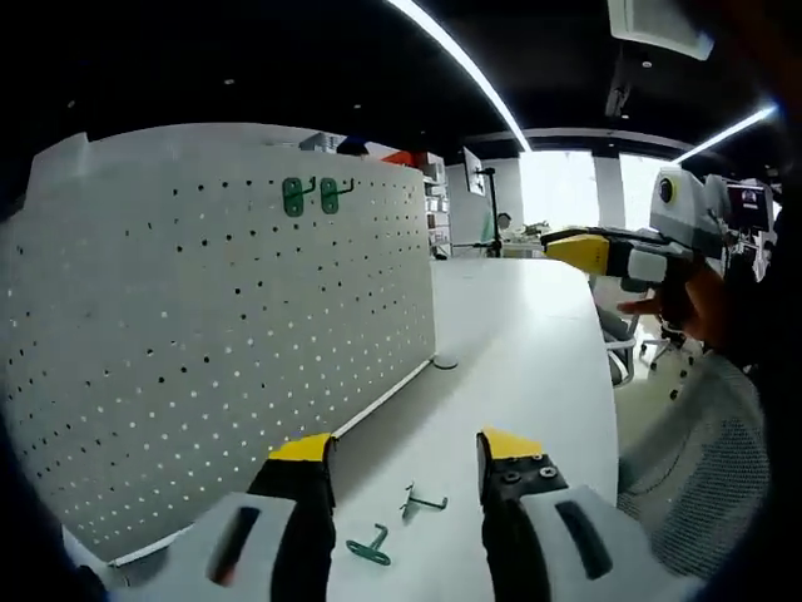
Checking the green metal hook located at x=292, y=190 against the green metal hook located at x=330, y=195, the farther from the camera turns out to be the green metal hook located at x=330, y=195.
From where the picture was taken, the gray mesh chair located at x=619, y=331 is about 88 centimeters away.
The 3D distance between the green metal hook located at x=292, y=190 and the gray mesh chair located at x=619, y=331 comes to 125 centimeters.
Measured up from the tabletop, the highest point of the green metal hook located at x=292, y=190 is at 33 centimeters.
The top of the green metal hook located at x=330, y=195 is 33 centimeters above the tabletop.
